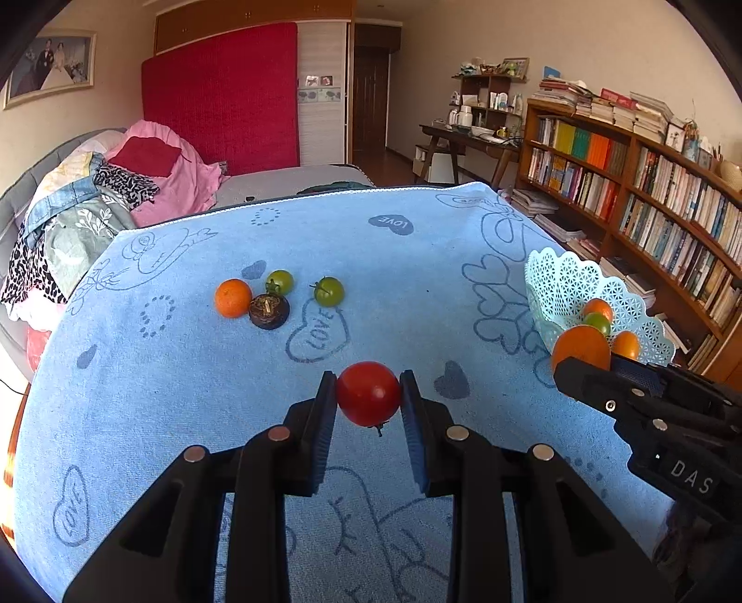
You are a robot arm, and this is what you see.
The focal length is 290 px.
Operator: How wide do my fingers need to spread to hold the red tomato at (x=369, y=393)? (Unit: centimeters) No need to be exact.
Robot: 3
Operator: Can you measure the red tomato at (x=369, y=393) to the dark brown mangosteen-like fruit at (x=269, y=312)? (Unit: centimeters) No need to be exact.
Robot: 17
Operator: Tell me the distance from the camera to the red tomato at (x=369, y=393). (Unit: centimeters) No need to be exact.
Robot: 11
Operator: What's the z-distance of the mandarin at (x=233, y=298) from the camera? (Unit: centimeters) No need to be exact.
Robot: 25
